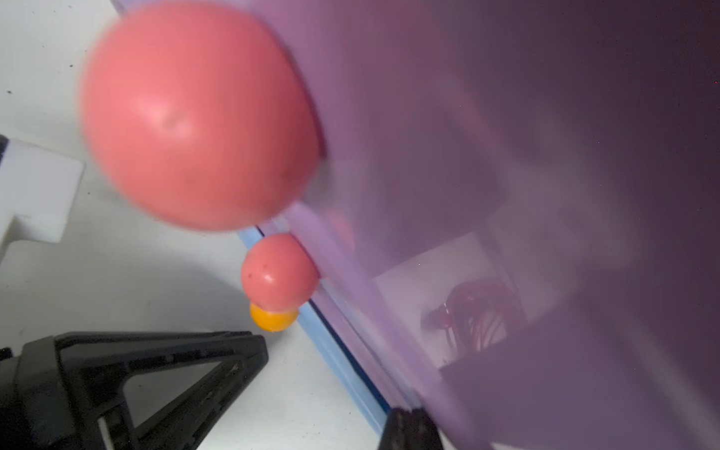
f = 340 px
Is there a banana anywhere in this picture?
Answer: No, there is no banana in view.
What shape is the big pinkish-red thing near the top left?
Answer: Round, like a ball or egg
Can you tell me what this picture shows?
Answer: A black gripper is over a pale surface beside a translucent purple container, with rounded pinkish-red objects and a small orange one next to it.
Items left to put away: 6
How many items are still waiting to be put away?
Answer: 6 items
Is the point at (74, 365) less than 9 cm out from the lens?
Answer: no
